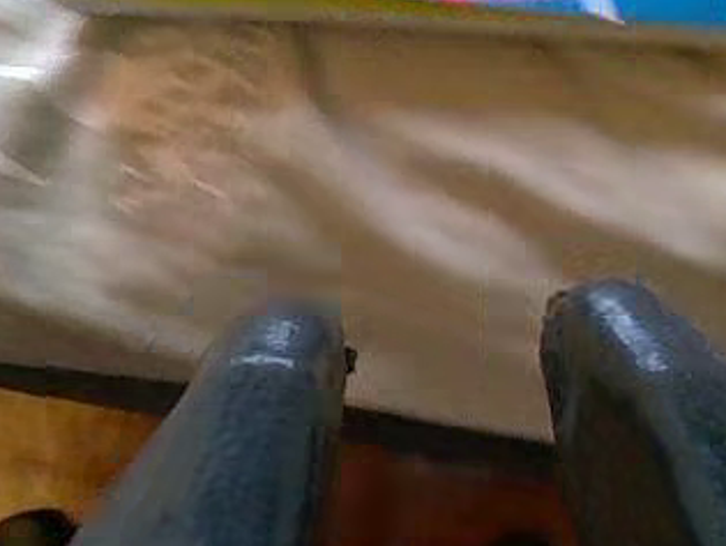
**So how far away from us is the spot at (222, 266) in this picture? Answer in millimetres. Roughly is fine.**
About 265 mm

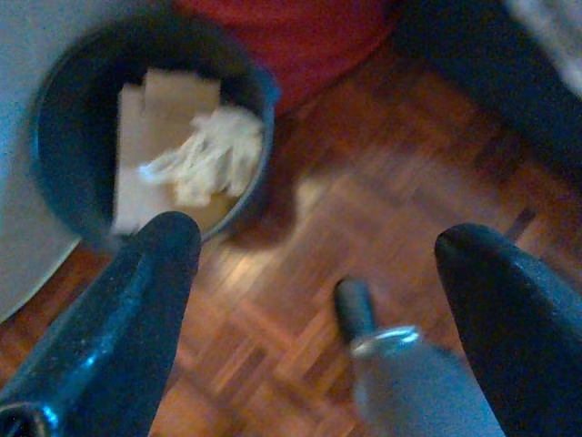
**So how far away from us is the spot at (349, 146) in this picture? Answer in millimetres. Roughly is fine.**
About 679 mm

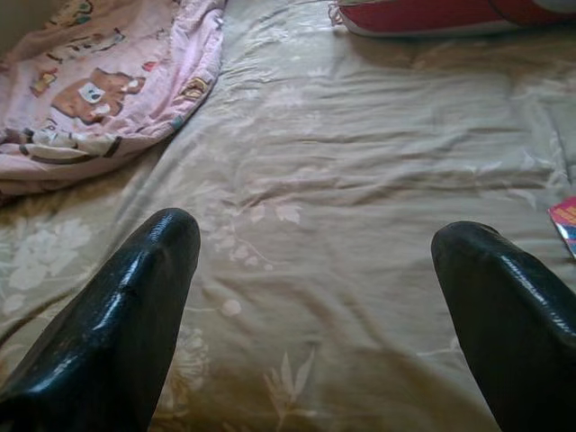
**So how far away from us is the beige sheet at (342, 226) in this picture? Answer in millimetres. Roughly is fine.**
About 436 mm

